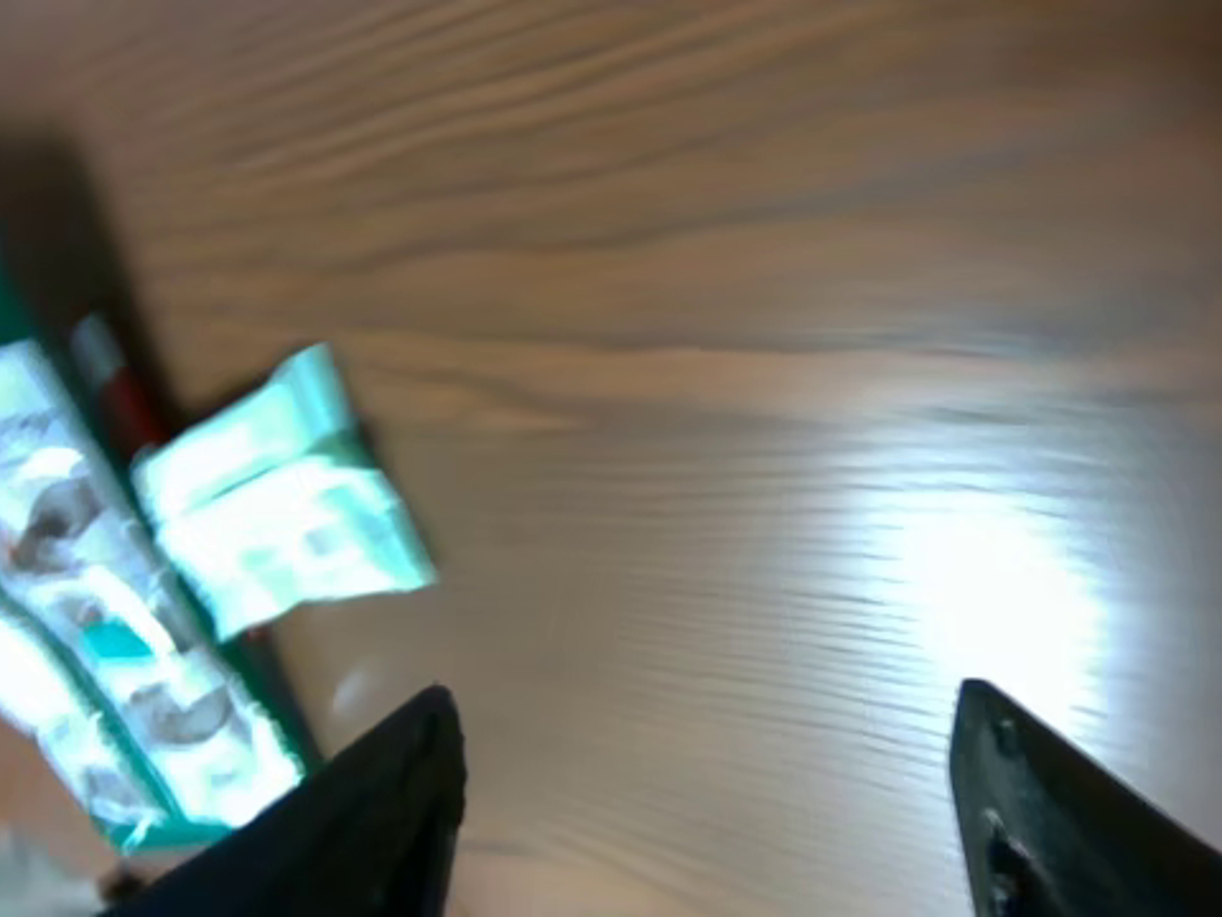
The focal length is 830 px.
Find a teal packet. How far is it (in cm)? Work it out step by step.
Pixel: (268, 495)
Opposite edges: (227, 409), (318, 600)
Apparent size = √((318 − 227)² + (600 − 409)²) = 212 px
True size ≈ 7.4 cm
Distance = focal length × true size ÷ apparent size = 830 × 7.4 ÷ 212 = 29.0 cm
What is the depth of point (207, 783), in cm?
37.7
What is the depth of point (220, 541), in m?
0.31
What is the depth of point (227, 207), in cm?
26.8
